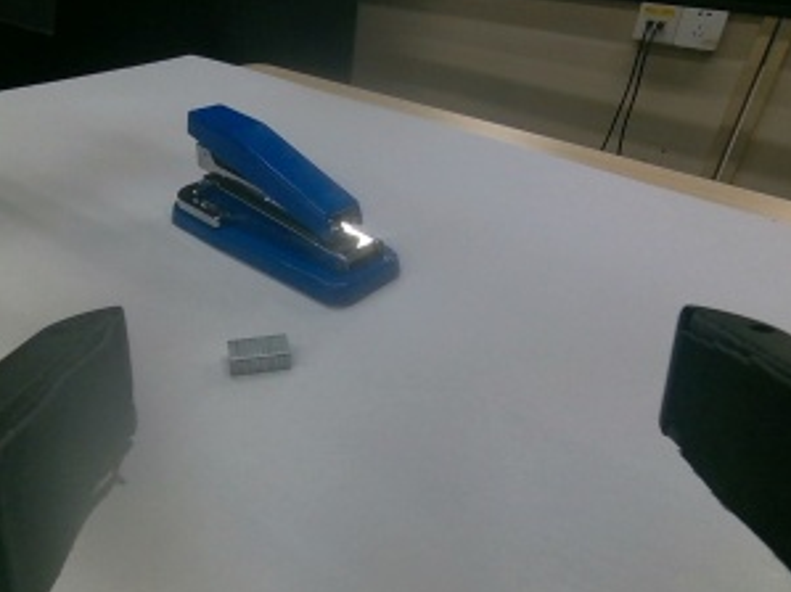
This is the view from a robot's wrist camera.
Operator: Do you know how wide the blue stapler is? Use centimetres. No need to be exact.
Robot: 6
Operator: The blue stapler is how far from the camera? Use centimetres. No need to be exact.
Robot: 29
